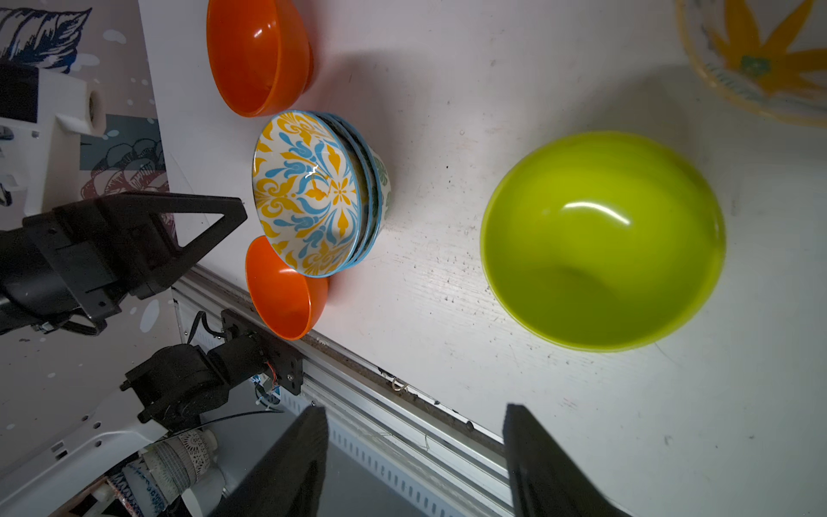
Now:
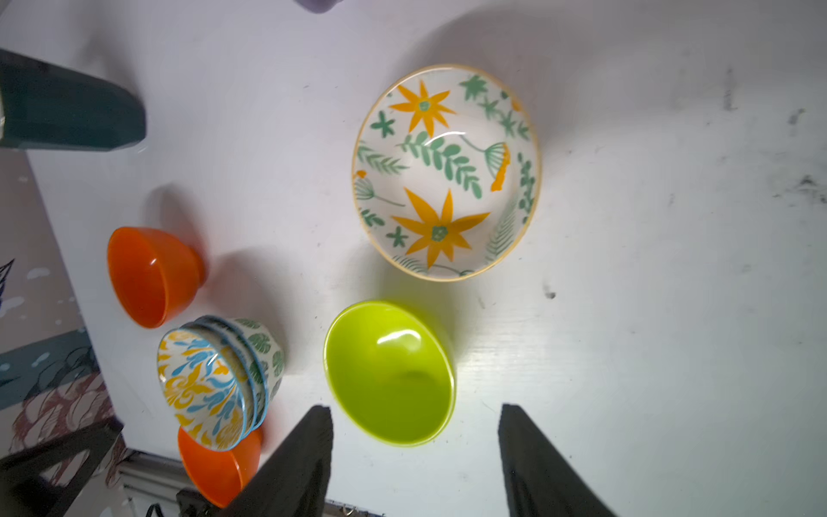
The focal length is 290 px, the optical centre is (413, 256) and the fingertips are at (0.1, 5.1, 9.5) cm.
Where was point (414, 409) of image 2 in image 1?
[574, 313]
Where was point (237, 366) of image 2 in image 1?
[360, 182]
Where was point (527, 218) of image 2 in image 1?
out of view
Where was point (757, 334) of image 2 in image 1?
out of view
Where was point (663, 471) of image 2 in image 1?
out of view
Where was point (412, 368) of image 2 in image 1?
[579, 267]
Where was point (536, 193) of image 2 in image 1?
out of view
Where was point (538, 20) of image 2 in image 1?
out of view
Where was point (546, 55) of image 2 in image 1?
out of view
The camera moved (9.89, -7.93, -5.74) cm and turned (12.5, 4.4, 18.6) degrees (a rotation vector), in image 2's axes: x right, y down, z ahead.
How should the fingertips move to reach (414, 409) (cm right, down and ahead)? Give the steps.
Match in image 1: (574, 313)
Lens distortion: small
With the camera's turn undone = (574, 313) rotated by (-12.5, -4.4, -18.6) degrees = (573, 325)
Disparity in x = 573 - 414 = 159 px
Pixels from centre = 573 - 413 = 160 px
Depth = (focal length * move right - pixels from centre * move ahead) / disparity = (290 * 9.89 - 160 * (-5.74)) / 159 = (2868.1 - (-918.4)) / 159 = 3786.5 / 159 = 23.8 cm
Right of the camera: about 0.1 cm
Down from the camera: about 11.7 cm
From the fingertips = (right, down, depth) - fingertips = (0.1, 11.7, 23.8) - (0.1, 5.1, 9.5) = (0.0, 6.6, 14.3) cm
Would closing now pinch that exact spot? no
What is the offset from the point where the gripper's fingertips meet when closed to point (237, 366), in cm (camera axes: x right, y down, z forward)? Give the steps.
Match in image 1: (360, 182)
Lens distortion: small, but non-square pixels can throw off triangulation
Depth: about 25.7 cm
Right of the camera: about -15.7 cm
Down from the camera: about 9.1 cm
From the fingertips = (right, down, depth) - fingertips = (-15.7, 9.1, 25.7) - (0.1, 5.1, 9.5) = (-15.8, 4.0, 16.2) cm
Would closing now pinch that exact spot? no
